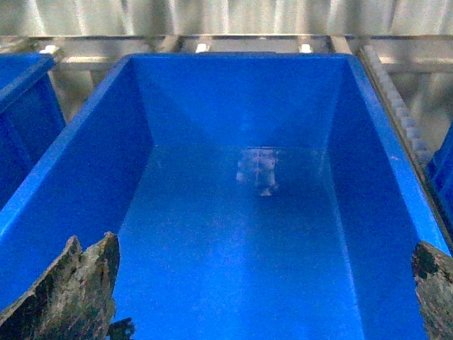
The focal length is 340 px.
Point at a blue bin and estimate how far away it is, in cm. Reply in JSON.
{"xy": [251, 180], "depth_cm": 57.2}
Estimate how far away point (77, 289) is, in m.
0.080
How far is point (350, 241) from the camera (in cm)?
45.0
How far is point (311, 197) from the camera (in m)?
0.539
